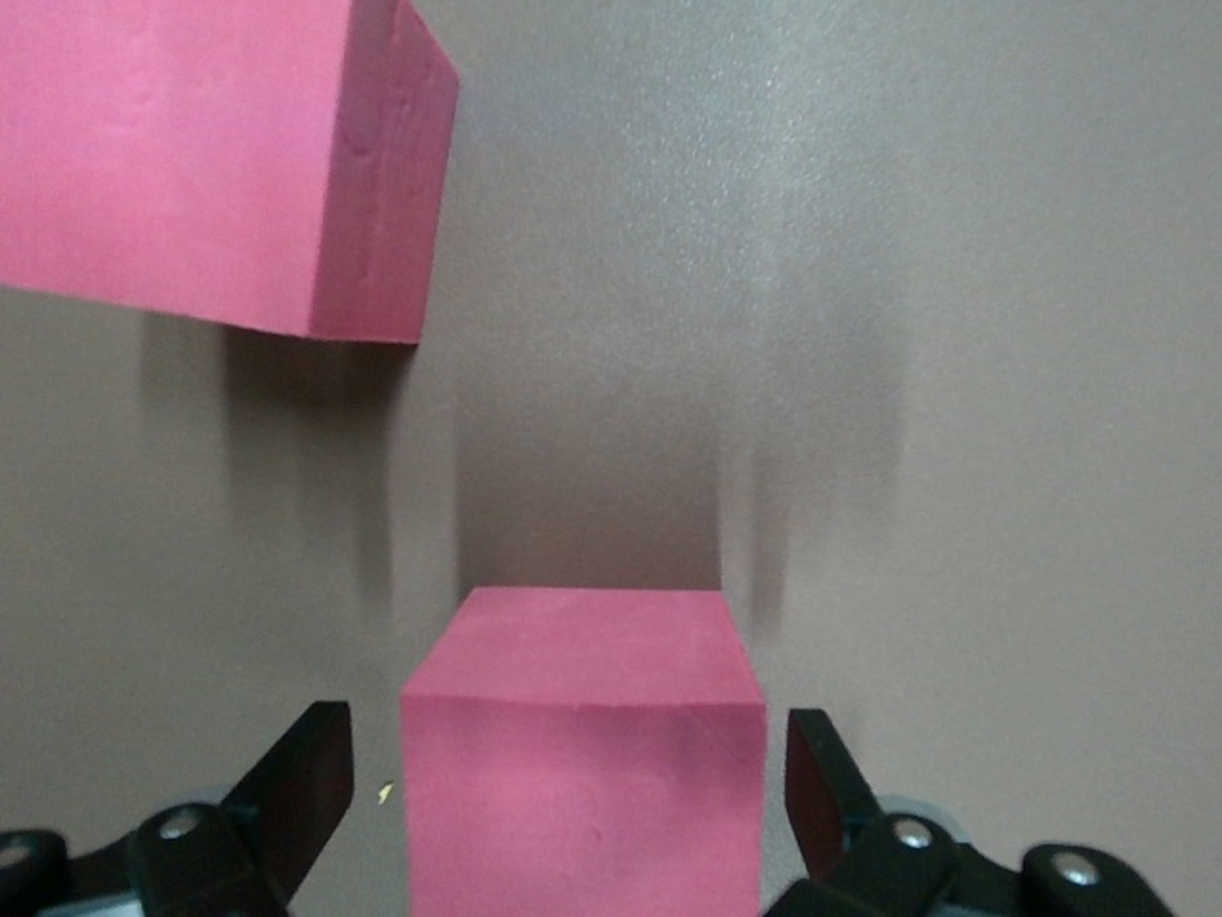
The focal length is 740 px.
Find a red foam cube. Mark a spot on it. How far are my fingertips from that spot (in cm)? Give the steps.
Where the fingertips would meet: pixel (570, 746), depth: about 16.4 cm
Red foam cube: pixel (583, 755), depth: about 12.1 cm
Ahead = object depth - fingertip depth = 12.1 - 16.4 = -4.3 cm
Right of the fingertips: about 0.5 cm
Down from the fingertips: about -1.5 cm
Distance = sqrt(ahead^2 + right^2 + down^2) = sqrt((-4.3)^2 + 0.5^2 + (-1.5)^2) = 4.6 cm
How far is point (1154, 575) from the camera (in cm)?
17.5
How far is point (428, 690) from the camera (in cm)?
12.2
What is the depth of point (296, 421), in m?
0.175
